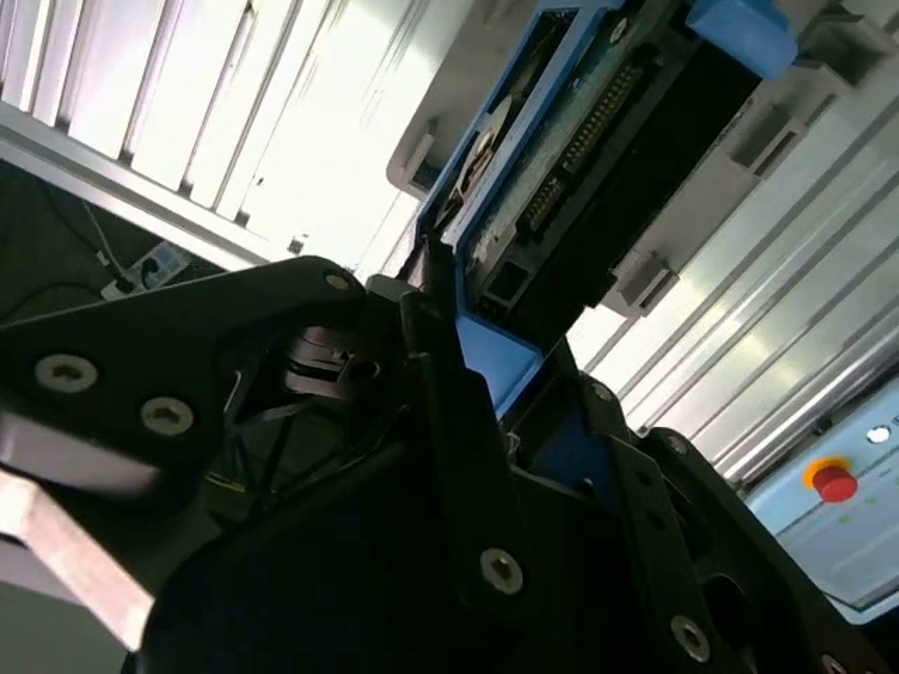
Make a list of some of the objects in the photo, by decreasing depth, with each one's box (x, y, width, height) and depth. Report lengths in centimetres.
white power strip: [101, 242, 90, 58], 123.7 cm
light blue control panel: [747, 381, 152, 242], 51.0 cm
red emergency stop button: [812, 465, 46, 38], 43.5 cm

